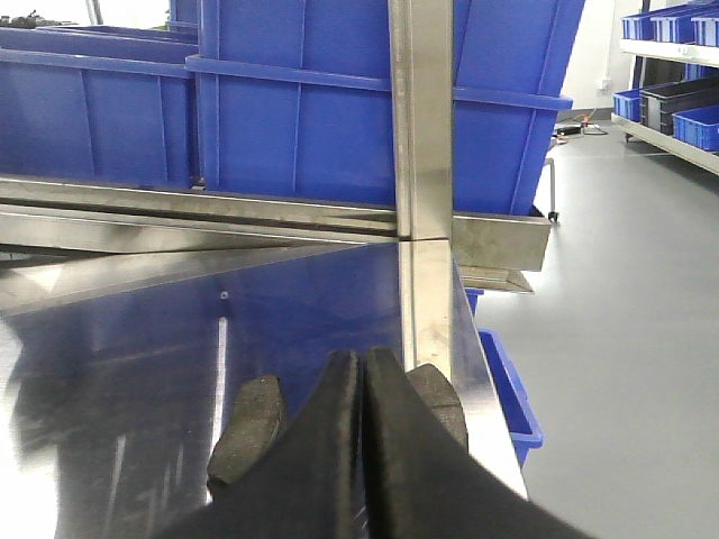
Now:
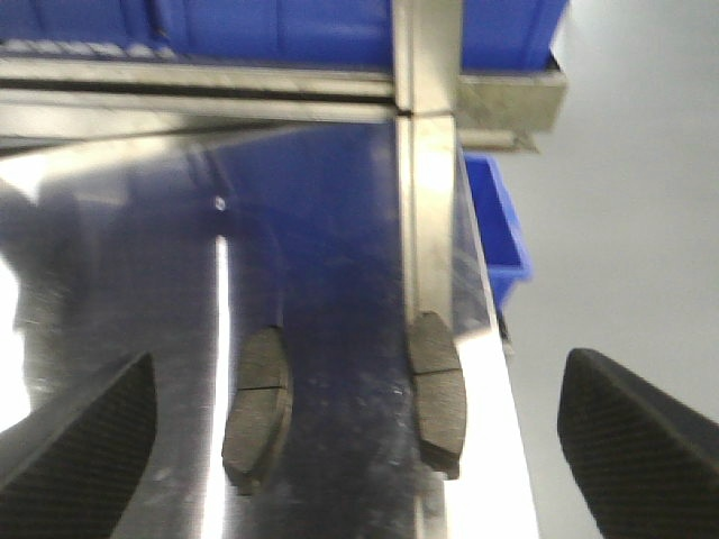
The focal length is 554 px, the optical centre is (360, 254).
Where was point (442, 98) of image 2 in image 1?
[438, 225]
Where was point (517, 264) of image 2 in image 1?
[527, 432]
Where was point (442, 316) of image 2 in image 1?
[439, 369]
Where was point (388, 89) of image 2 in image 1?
[390, 222]
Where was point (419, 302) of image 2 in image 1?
[418, 362]
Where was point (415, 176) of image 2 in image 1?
[414, 278]
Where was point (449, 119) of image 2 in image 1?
[445, 241]
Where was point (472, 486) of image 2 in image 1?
hidden
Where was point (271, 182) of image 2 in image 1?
[281, 281]
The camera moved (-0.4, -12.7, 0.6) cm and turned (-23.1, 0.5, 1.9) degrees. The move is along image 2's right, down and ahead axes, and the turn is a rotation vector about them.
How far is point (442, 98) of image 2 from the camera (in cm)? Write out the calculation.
Same point in image 1: (438, 225)
Lens distortion: small
Without the rotation = (438, 225) rotated by (23.1, -0.5, -1.9) degrees = (436, -20)
Parallax in y = -20 − 98 = -118 px
Pixels from centre = -20 − 254 = -274 px
Depth = (focal length × move down − pixels from centre × move ahead) ÷ parallax = (554 × (-12.7) − (-274) × 0.6) ÷ (-118) = (-7035.8 − (-164.4)) ÷ (-118) = -6871.4 ÷ (-118) = 58.2 cm
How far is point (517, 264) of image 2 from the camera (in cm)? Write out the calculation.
Same point in image 1: (527, 432)
Lens distortion: small
Without the rotation = (527, 432) rotated by (23.1, -0.5, -1.9) degrees = (517, 197)
Parallax in y = 197 − 264 = -67 px
Pixels from centre = 197 − 254 = -57 px
Depth = (focal length × move down − pixels from centre × move ahead) ÷ parallax = (554 × (-12.7) − (-57) × 0.6) ÷ (-67) = (-7035.8 − (-34.2)) ÷ (-67) = -7001.6 ÷ (-67) = 104.5 cm
